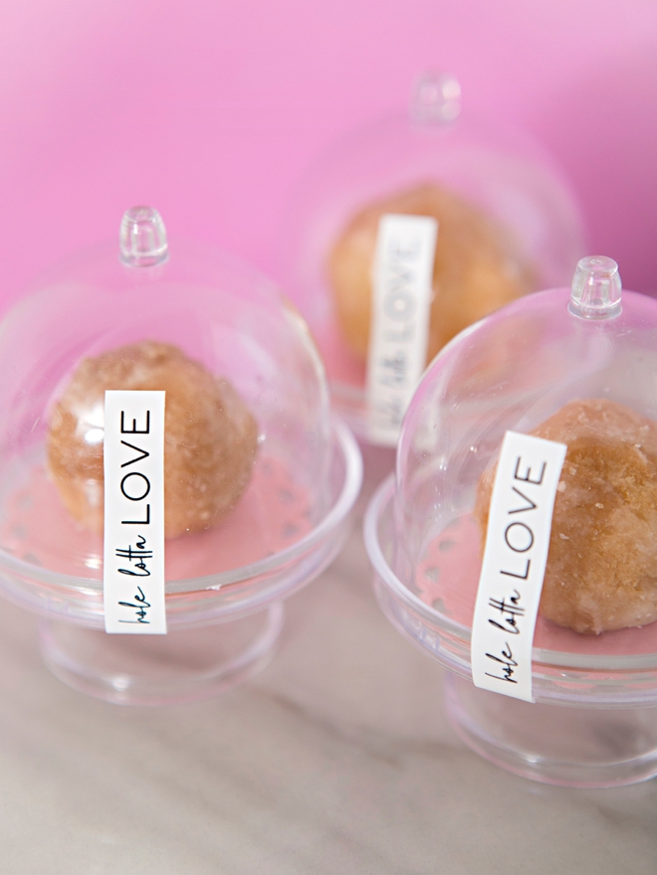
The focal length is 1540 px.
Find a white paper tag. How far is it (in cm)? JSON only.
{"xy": [515, 563], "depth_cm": 25.3}
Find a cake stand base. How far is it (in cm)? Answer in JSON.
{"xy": [161, 658], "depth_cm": 30.9}
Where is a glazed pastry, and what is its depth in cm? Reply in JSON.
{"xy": [188, 436], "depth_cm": 27.8}
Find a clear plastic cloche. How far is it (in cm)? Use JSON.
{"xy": [470, 215], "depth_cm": 35.2}
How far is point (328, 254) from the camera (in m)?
0.367
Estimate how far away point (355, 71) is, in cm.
39.7
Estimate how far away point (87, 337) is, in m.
0.291
